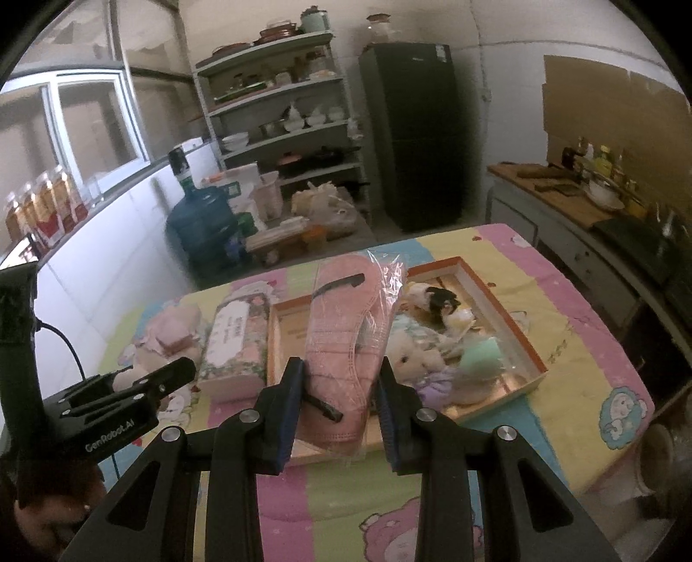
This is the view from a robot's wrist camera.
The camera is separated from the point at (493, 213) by 107 centimeters.
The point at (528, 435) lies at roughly 20 centimeters from the camera.
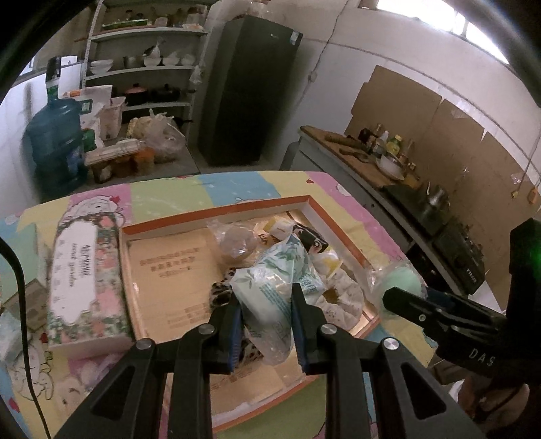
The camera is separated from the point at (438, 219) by 78 centimeters.
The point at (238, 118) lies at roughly 159 centimeters from the camera.
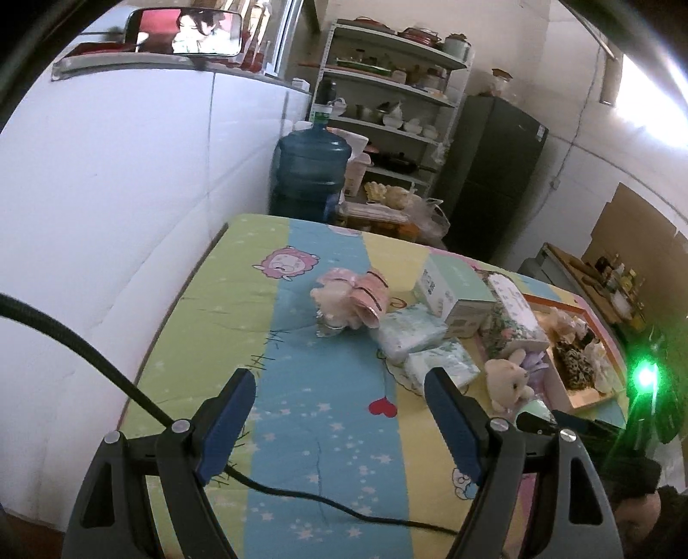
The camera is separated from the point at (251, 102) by 40 centimeters.
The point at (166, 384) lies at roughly 20 centimeters from the camera.
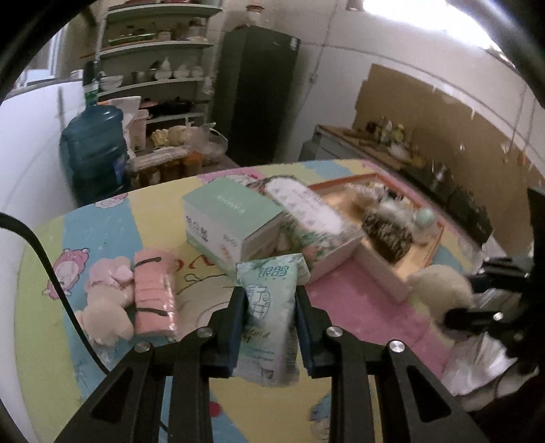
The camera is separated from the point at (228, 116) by 163 centimeters.
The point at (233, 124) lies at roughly 164 centimeters from the camera.
